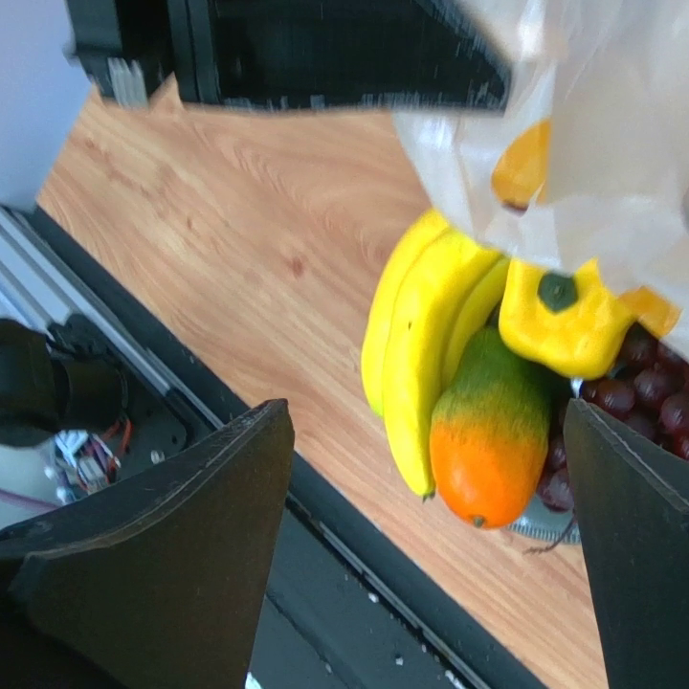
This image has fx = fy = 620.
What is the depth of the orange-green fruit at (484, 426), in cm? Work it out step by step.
Real size ≈ 6.4 cm
Edge pixels: (436, 401), (546, 458)
Size in pixels = √((546 − 436)² + (458 − 401)²) = 124 px
Depth = focal length × real size / size in pixels = 620 × 6.4 / 124 = 32.0 cm
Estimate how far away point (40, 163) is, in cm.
65.9
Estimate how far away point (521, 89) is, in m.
0.171
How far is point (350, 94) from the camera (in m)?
0.166
